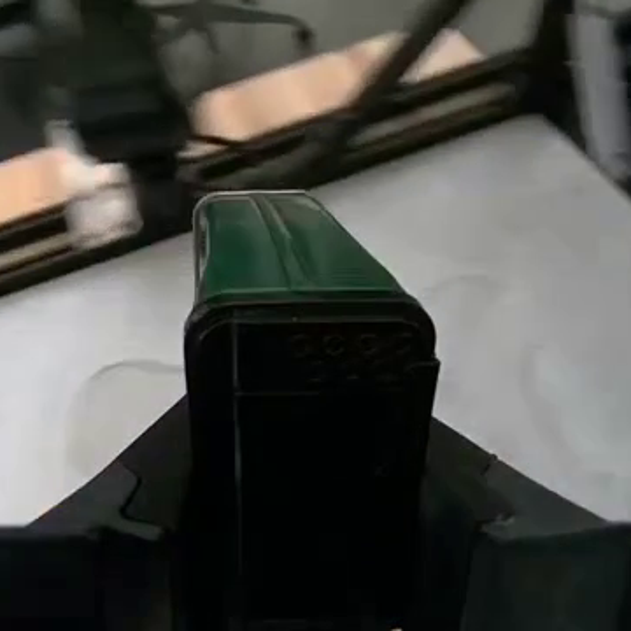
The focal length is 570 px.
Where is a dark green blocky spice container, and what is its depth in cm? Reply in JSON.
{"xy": [311, 361], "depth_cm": 6.7}
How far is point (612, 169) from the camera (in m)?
0.47
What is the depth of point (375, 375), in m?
0.07
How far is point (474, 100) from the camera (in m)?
0.53
